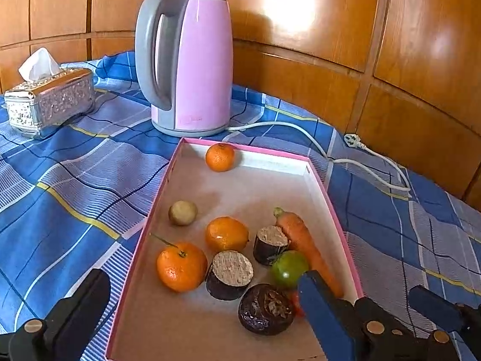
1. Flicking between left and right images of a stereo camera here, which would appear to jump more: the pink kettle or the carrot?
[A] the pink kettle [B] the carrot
B
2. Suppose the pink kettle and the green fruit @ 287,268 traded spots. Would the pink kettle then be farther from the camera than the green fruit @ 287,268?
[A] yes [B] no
B
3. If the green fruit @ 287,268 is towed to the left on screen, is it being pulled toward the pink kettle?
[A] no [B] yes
B
